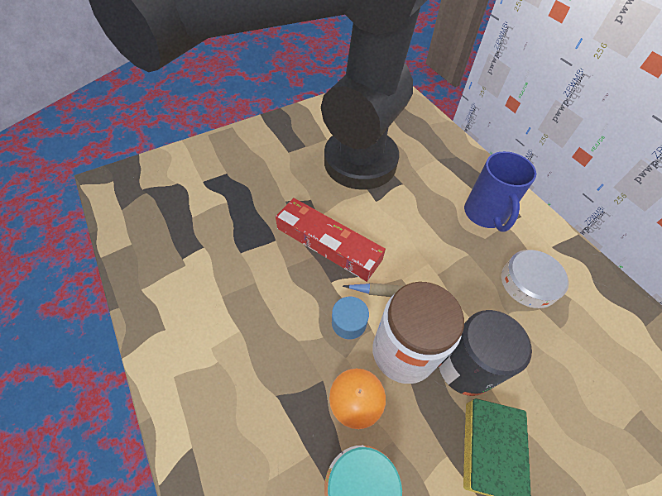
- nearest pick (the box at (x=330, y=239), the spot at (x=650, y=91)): box at (x=330, y=239)
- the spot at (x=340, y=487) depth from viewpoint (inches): 12.8
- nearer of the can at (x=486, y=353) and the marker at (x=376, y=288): can
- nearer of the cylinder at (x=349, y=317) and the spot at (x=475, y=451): spot at (x=475, y=451)
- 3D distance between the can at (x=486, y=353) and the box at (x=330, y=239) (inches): 10.5
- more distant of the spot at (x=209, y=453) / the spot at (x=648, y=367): spot at (x=648, y=367)
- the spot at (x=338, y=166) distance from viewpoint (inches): 25.2
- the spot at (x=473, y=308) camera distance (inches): 21.1
